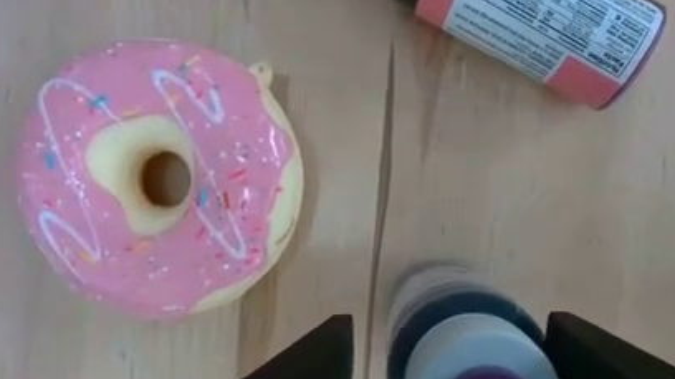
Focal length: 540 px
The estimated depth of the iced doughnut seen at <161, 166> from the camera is 173 mm.
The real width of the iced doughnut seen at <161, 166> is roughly 79 mm.
